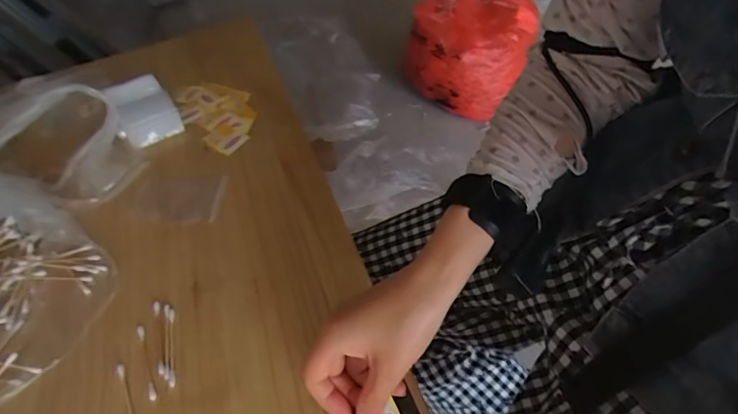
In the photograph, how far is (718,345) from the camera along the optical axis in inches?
10.75

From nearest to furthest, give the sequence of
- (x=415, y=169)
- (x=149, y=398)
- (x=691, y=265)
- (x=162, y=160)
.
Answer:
1. (x=691, y=265)
2. (x=149, y=398)
3. (x=162, y=160)
4. (x=415, y=169)

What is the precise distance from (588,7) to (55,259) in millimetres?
530

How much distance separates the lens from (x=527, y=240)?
1.081 ft

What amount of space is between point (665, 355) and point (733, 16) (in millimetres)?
215

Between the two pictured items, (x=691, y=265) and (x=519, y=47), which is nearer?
(x=691, y=265)

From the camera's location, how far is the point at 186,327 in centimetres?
39.8

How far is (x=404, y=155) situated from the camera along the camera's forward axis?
1.030m

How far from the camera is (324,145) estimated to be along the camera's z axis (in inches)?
48.48

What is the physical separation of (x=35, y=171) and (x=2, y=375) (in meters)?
0.287

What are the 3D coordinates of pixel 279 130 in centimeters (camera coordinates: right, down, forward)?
(-12.1, -10.3, 59.1)

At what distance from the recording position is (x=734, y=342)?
267 millimetres

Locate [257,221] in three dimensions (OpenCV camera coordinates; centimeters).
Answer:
(-12.1, 1.5, 47.7)

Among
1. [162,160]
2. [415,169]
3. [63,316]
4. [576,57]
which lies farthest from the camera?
[415,169]

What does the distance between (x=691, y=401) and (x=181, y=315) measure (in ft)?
1.312

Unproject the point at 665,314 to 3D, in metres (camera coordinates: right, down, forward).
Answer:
(0.198, 0.071, 0.302)

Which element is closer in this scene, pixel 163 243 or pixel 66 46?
pixel 163 243

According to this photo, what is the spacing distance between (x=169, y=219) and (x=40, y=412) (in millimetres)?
203

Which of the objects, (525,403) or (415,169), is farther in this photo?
(415,169)

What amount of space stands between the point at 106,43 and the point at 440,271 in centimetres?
155.1

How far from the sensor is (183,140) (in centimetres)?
58.2

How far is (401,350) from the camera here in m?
0.296

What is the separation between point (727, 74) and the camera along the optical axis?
0.688 feet
